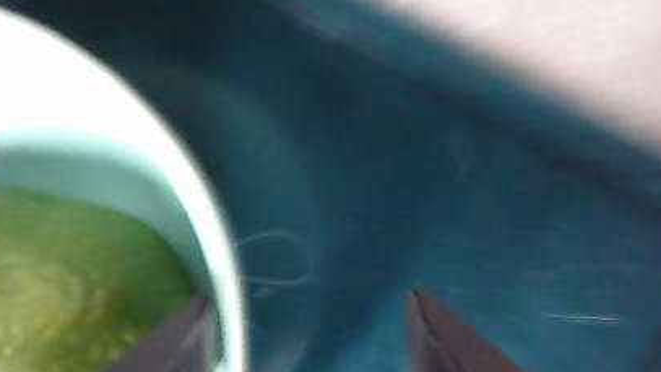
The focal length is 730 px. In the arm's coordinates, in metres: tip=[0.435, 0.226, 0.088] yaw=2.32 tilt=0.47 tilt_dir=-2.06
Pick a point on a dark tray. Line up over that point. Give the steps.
Dark tray: at (379, 166)
Spot straight below the gripper: (344, 281)
Offset right in the image ≈ 0.009 m
Offset up in the image ≈ 0.027 m
Image right, in the arm's axes = (cos(yaw), sin(yaw)) = (cos(2.32), sin(2.32)) = (-0.681, 0.732)
Image up, in the arm's axes = (-sin(yaw), cos(yaw)) = (-0.732, -0.681)
Move = offset right · image right + offset up · image up = 0.009 · (-0.681, 0.732) + 0.027 · (-0.732, -0.681) = (-0.026, -0.012) m
Goal = tip + move = (0.435, 0.226) + (-0.026, -0.012) = (0.409, 0.214) m
Length of the move = √((-0.026)² + (-0.012)²) = 0.029 m
Lined up already (within 0.02 m)? 0.029 ≥ 0.02, so no
